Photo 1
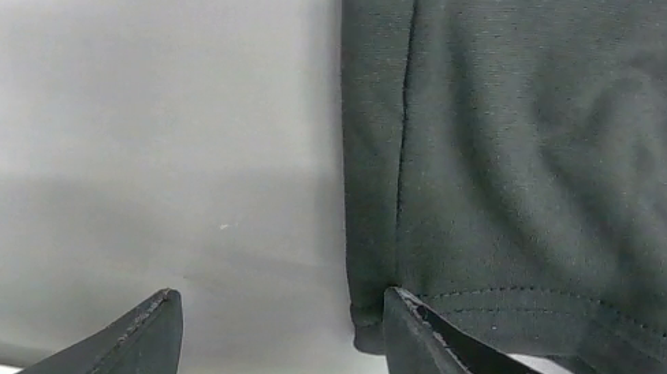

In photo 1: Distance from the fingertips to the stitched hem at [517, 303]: 7 centimeters.
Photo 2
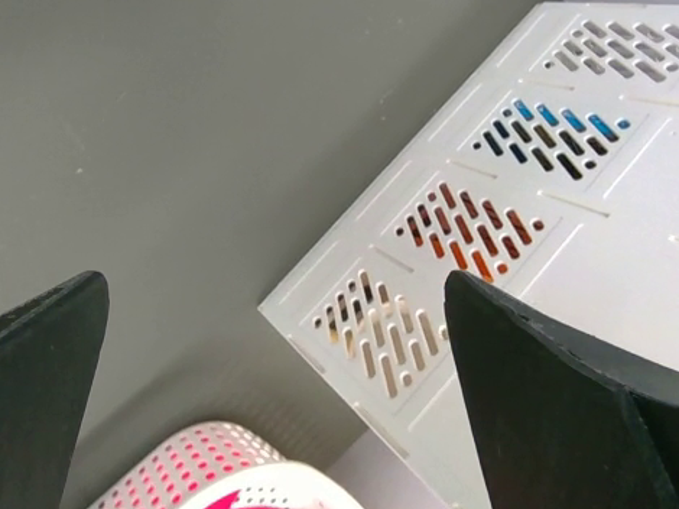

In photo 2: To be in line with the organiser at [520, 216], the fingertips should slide 14 centimeters to the right.
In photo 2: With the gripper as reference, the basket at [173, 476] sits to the left.
